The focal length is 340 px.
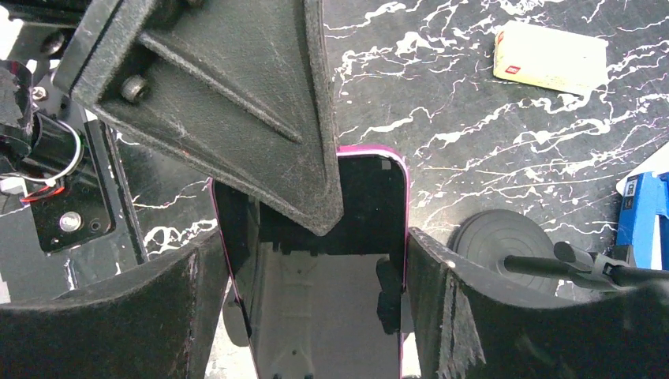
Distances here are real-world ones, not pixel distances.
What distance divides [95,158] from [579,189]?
528mm

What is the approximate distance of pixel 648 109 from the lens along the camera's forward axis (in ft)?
1.329

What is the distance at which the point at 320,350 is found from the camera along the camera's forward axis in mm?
153

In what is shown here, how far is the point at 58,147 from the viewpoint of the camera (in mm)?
325

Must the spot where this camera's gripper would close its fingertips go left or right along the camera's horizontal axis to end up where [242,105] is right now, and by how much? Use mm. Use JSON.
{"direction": "left", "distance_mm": 17}

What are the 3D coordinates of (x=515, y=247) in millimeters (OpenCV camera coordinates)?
(181, 55, 341)

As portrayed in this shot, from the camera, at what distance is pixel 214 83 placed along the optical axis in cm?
8.7

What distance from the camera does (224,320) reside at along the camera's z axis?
95 mm

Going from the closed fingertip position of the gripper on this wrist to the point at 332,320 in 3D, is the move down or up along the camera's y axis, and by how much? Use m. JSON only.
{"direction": "down", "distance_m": 0.037}

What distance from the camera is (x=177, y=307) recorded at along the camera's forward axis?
67mm

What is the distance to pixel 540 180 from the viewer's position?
1.243ft

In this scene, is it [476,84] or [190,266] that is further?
[476,84]

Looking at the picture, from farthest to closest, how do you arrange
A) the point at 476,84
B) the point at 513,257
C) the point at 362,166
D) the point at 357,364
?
the point at 476,84
the point at 513,257
the point at 357,364
the point at 362,166

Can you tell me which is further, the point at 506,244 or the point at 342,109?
the point at 342,109

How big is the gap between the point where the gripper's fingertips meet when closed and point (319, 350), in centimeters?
5.3

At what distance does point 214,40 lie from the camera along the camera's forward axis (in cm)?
8.8

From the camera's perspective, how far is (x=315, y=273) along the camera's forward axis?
0.452ft

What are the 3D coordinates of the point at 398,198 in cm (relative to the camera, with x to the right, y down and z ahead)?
(2.3, 0.2, 12.5)

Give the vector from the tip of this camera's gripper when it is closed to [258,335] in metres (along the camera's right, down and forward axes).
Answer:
(-0.026, 0.045, 0.002)

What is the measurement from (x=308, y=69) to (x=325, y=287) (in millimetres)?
86

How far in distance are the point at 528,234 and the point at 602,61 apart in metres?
0.213

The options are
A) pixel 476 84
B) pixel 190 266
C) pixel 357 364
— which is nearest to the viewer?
pixel 190 266

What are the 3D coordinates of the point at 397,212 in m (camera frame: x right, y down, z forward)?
(0.023, 0.007, 0.128)

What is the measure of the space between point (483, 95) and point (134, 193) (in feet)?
1.320

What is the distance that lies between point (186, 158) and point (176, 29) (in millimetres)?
33

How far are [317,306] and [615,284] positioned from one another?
0.191 metres

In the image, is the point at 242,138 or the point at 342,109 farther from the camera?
the point at 342,109
